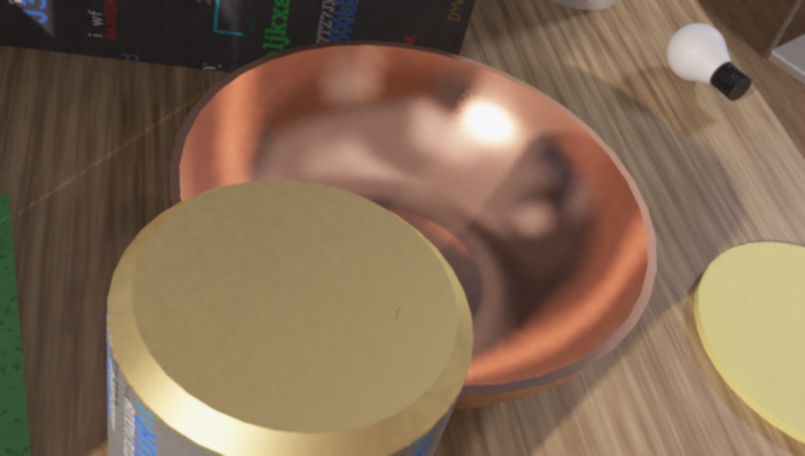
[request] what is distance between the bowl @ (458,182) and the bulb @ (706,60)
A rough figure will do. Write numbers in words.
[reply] one hundred sixty-three millimetres
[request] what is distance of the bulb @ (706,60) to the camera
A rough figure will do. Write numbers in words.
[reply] four hundred fifty-eight millimetres
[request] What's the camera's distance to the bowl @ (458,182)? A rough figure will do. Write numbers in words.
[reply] three hundred seventy-two millimetres
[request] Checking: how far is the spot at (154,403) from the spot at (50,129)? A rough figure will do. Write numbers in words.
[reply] two hundred thirty-six millimetres
